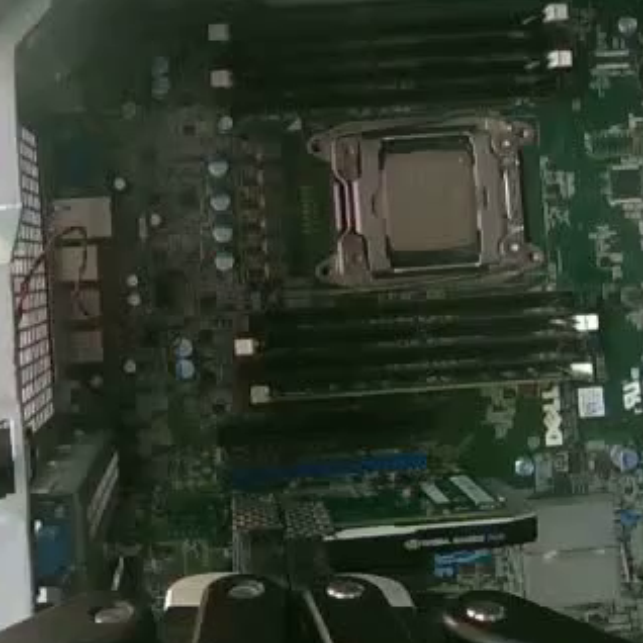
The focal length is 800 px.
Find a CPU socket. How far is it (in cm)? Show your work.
Location: (427, 207)
Endpoints: (334, 206), (520, 194)
Apparent span = √((520 - 334)² + (206 - 194)²) = 186 px
True span ≈ 8.3 cm
Distance from the camera = focal length × true span / apparent span = 800 × 8.3 / 186 = 35.7 cm
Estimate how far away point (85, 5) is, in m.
0.30
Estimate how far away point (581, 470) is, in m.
0.36
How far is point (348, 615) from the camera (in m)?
0.10
